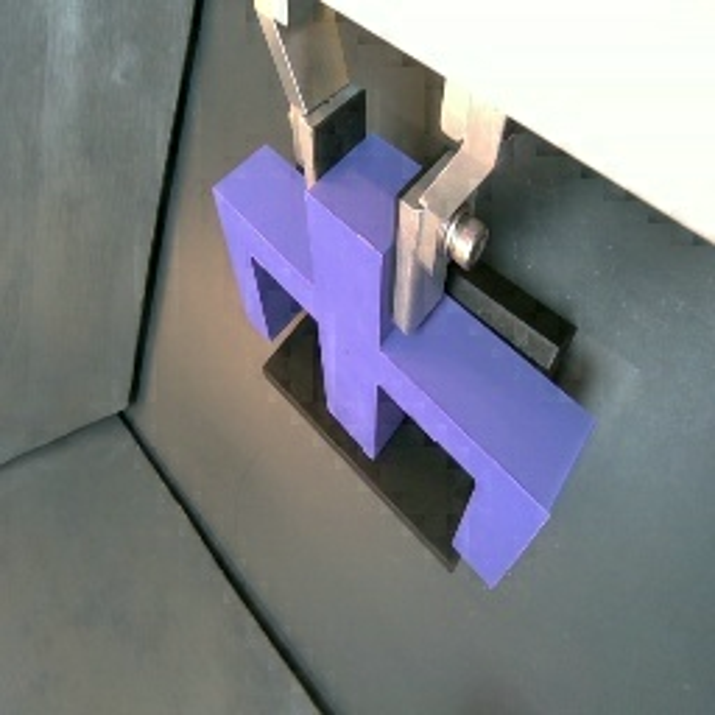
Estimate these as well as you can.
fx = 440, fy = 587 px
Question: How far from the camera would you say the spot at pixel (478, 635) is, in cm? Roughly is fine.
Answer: Somewhere near 22 centimetres.

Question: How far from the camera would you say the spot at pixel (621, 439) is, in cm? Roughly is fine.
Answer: Somewhere near 17 centimetres.

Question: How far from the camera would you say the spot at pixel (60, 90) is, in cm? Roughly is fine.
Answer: Somewhere near 28 centimetres.

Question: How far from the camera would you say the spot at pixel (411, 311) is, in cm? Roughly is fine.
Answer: Somewhere near 14 centimetres.

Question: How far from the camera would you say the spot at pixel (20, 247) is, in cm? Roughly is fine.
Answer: Somewhere near 31 centimetres.

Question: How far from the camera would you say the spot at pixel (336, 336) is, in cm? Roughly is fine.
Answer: Somewhere near 17 centimetres.

